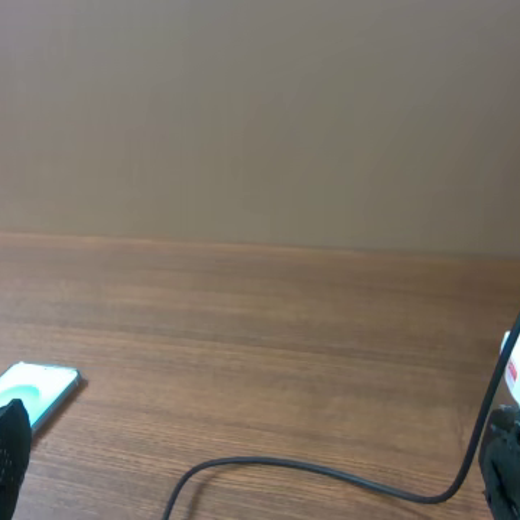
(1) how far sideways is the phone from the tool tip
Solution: For the fingers to line up with the phone, the hand should shift 18.0 cm to the left.
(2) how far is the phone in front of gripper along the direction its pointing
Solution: Ignoring sideways offset, the phone is ahead of the fingertips along the gripper's axis by 23.5 cm.
